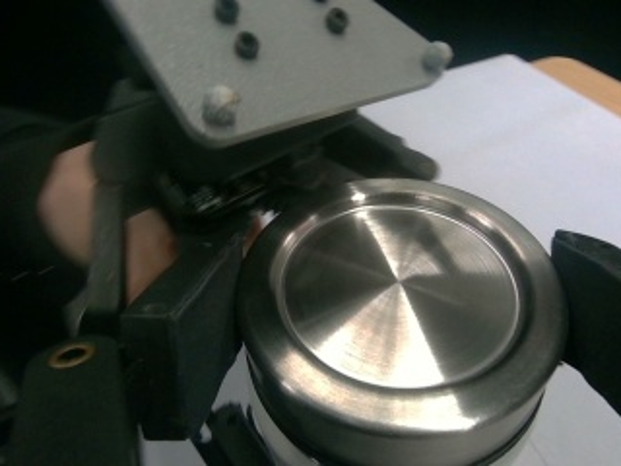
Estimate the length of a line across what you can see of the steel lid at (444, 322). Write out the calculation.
Actual span ≈ 6.1 cm
Edges: (241, 322), (563, 322)
Apparent span = 563 - 241 = 322 px
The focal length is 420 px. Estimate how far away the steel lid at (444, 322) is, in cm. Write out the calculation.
Distance from the camera = focal length · actual span / apparent span = 420 · 6.1 / 322 = 8.0 cm
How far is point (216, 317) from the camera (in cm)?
7.6
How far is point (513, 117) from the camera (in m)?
0.460
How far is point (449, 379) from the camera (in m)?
0.071
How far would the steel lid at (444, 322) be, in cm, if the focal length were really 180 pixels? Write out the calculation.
Distance from the camera = focal length · actual span / apparent span = 180 · 6.1 / 322 = 3.4 cm
